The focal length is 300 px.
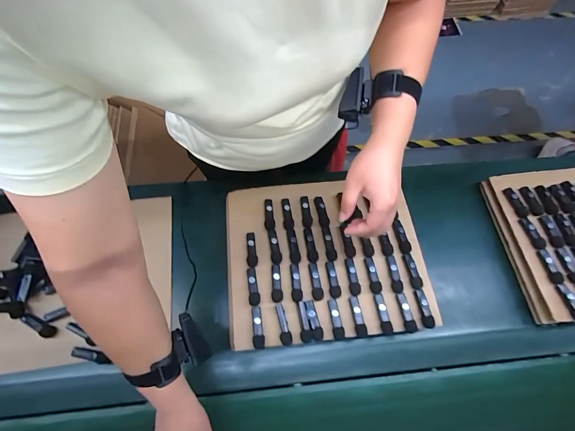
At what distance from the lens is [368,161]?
0.375 m

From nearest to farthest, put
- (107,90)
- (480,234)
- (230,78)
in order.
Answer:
1. (107,90)
2. (230,78)
3. (480,234)

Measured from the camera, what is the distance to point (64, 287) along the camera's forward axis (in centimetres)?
28.9

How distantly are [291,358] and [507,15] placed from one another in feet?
7.714

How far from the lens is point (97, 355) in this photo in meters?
0.500

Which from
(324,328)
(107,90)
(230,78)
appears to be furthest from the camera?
(324,328)

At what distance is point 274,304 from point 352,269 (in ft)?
0.488

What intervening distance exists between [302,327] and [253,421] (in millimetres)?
172

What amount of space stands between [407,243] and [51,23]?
0.549 m

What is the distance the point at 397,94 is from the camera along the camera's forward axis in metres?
0.371

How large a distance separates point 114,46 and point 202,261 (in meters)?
0.508

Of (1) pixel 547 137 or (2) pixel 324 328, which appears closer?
(2) pixel 324 328

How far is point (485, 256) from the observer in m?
0.612

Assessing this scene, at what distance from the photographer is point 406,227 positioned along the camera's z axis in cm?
56.8

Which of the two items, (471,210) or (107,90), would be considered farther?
(471,210)

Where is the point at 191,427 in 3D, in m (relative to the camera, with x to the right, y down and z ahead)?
(-0.132, 0.292, 0.410)

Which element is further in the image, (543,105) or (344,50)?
(543,105)

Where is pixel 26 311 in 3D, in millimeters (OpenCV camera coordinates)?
(-454, 167, 518)

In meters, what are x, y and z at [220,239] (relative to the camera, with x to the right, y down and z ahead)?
(-0.159, 0.057, 0.714)

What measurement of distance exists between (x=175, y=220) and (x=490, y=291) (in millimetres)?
643

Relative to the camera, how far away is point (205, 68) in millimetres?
252

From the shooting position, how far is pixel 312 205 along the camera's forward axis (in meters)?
0.583

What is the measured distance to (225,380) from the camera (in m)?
0.498
